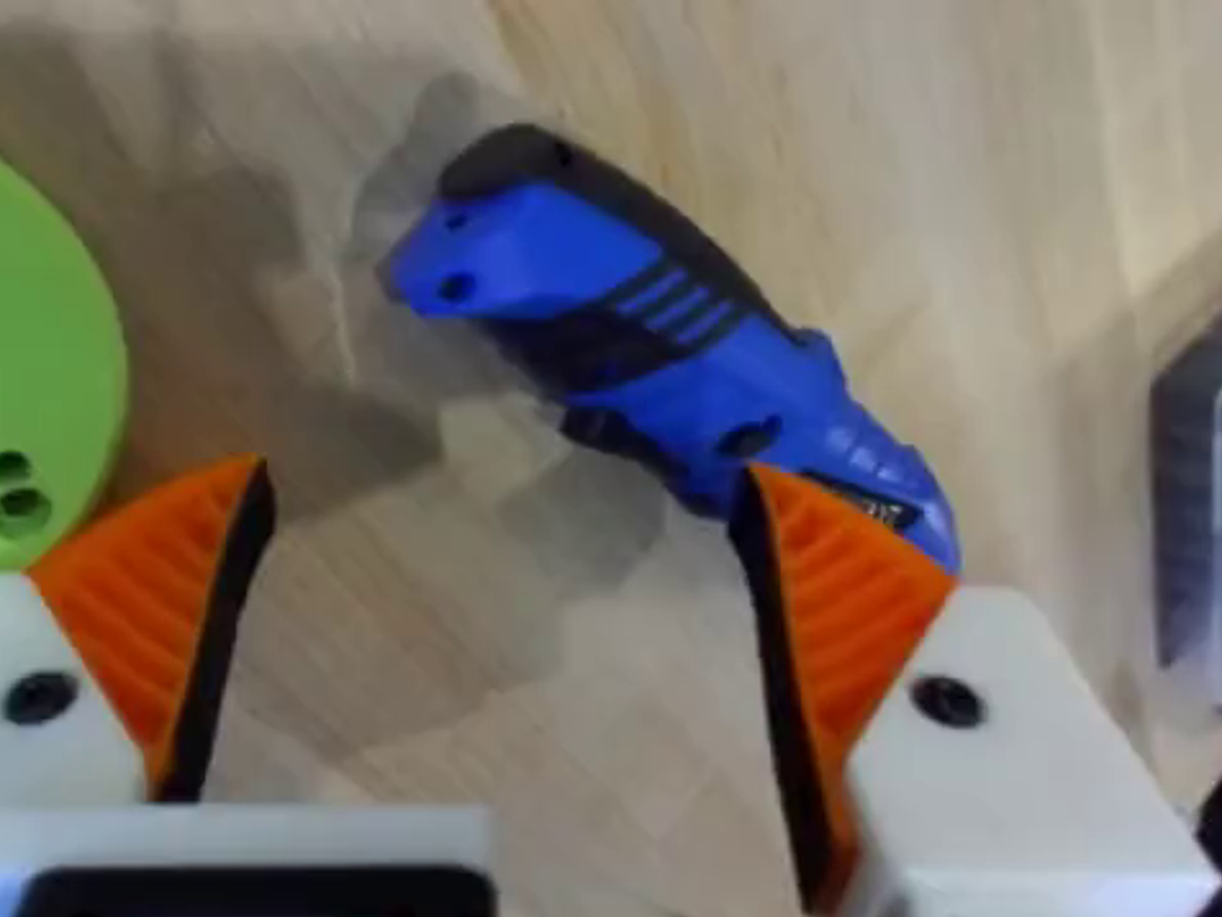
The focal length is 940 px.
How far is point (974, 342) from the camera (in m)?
0.313
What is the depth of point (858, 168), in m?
0.260
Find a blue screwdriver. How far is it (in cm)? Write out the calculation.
Position in the image: (681, 386)
Opposite edges: (632, 456), (762, 296)
Span in the image = sqrt((762 - 632)**2 + (456 - 296)**2) = 206 px
True span ~ 4.4 cm
Depth = focal length * true span / span in the image = 940 * 4.4 / 206 = 20.1 cm
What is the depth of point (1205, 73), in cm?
33.4
